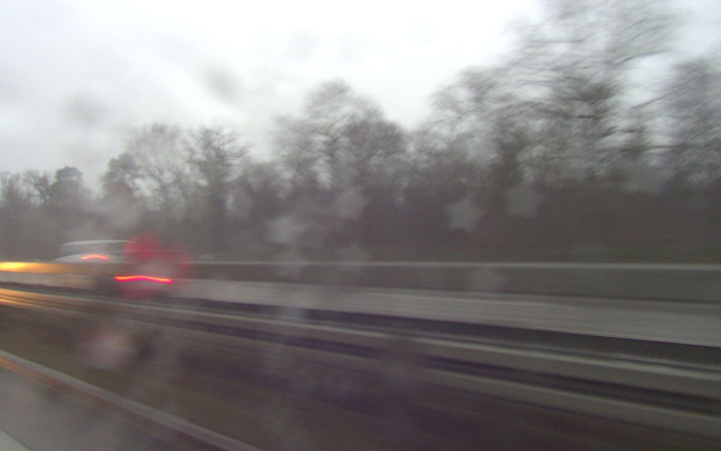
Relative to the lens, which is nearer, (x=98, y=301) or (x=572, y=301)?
(x=572, y=301)

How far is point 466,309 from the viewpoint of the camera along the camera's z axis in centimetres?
351

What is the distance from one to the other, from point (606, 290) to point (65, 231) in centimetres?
8056

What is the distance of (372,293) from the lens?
394 centimetres

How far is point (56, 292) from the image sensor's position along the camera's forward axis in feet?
27.6

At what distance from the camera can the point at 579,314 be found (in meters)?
3.15

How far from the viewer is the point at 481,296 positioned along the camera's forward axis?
338cm

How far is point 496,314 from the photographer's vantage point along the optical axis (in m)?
3.48

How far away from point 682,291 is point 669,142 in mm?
26889

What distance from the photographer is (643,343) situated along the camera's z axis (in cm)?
338

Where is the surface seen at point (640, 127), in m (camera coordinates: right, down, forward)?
(12.83, -4.35, 23.84)

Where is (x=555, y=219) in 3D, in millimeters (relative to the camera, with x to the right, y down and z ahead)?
(13868, -388, 36306)

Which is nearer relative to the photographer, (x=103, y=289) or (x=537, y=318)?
(x=537, y=318)

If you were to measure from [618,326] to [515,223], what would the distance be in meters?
27.8

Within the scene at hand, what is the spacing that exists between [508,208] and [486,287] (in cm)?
2815

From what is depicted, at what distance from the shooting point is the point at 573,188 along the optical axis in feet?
95.7

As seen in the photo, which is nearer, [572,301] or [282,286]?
[572,301]

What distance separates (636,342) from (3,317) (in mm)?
12447

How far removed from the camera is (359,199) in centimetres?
3930

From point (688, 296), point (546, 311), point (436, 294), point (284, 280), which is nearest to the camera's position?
point (688, 296)

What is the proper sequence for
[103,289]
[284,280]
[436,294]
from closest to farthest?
[436,294], [284,280], [103,289]

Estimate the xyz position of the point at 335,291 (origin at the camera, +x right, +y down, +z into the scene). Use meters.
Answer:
(-0.22, 0.55, 4.15)

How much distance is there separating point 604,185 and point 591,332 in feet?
98.8
